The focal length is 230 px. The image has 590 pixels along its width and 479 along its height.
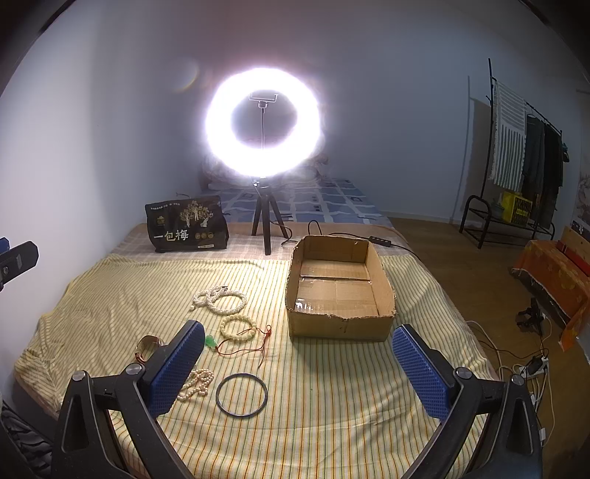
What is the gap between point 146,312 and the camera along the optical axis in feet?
1.210

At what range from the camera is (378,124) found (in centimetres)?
151.9

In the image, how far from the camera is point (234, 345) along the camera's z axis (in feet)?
1.082

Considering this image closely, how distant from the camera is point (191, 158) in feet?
3.683

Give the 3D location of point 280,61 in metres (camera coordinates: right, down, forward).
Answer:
(-0.131, -1.514, 1.277)

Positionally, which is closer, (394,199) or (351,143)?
(351,143)

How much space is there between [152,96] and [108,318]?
0.891 meters

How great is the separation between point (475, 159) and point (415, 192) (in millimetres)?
802

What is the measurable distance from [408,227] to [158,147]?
72.23 inches

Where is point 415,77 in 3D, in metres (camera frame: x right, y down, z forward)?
(0.991, -1.493, 1.257)

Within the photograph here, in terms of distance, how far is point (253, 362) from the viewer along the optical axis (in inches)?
11.92

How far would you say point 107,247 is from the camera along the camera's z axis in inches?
21.97

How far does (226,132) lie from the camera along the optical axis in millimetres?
478

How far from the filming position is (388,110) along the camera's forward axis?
1.448 meters

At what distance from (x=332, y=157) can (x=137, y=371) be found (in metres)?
1.854

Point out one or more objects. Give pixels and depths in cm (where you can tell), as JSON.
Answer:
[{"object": "open cardboard box", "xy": [341, 326], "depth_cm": 31.3}, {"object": "black snack bag", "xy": [186, 228], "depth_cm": 57.3}, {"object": "lit ring light", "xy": [263, 123]}]

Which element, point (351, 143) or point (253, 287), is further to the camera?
point (351, 143)

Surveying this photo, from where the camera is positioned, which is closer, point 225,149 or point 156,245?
point 225,149
